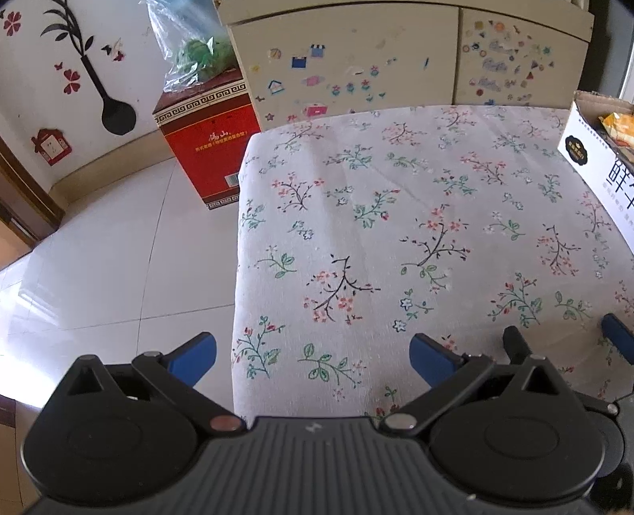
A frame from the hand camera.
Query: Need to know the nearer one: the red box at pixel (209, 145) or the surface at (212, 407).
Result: surface at (212, 407)
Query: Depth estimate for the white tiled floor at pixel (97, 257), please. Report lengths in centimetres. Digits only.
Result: 70.3
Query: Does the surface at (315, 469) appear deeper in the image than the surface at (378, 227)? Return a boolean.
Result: false
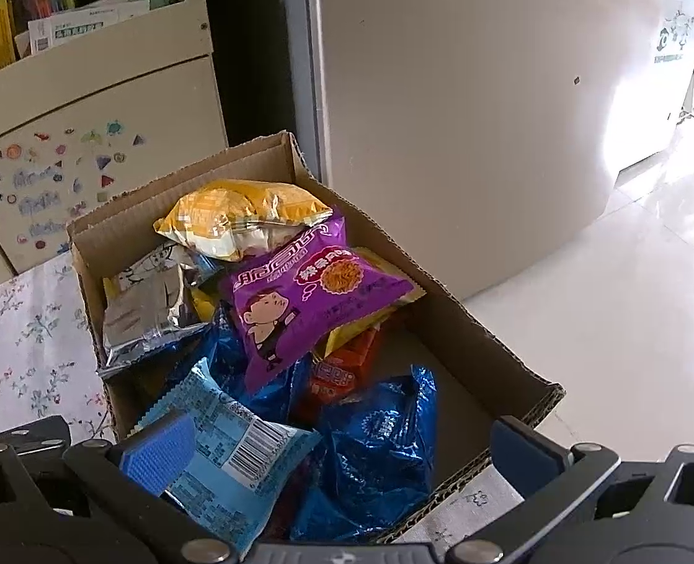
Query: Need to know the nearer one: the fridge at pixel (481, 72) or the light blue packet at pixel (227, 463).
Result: light blue packet
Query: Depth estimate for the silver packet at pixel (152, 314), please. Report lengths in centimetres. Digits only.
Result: 24.3
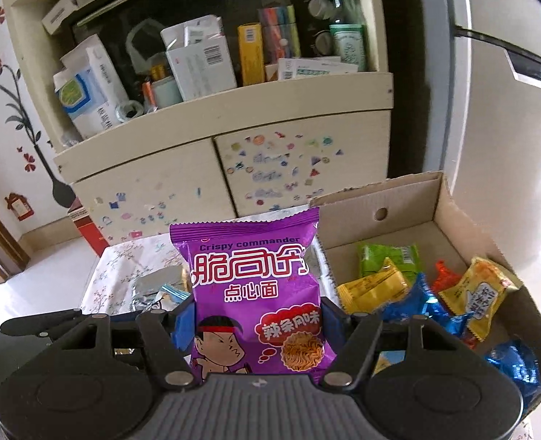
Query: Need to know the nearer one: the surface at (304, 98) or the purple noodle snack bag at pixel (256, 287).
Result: purple noodle snack bag at pixel (256, 287)
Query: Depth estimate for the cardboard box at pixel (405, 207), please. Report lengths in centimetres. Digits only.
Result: 32.4
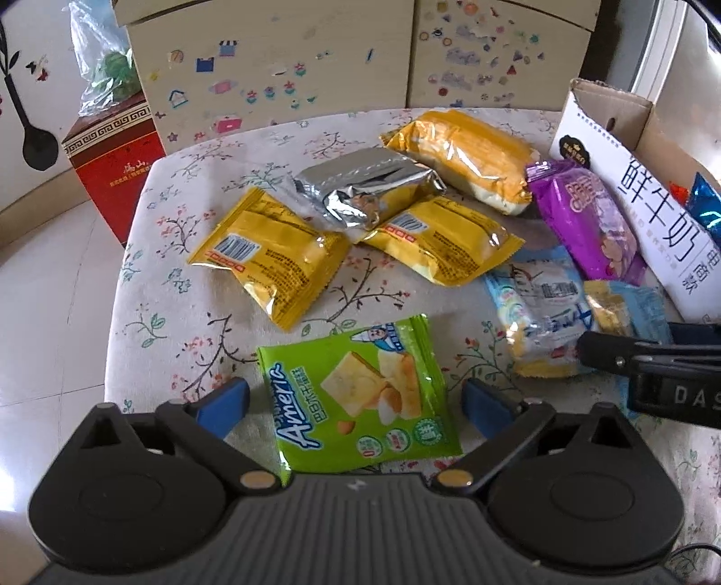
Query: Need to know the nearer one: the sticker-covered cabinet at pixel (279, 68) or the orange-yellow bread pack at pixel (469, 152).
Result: orange-yellow bread pack
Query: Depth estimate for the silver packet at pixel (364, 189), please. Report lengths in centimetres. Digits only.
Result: 19.1
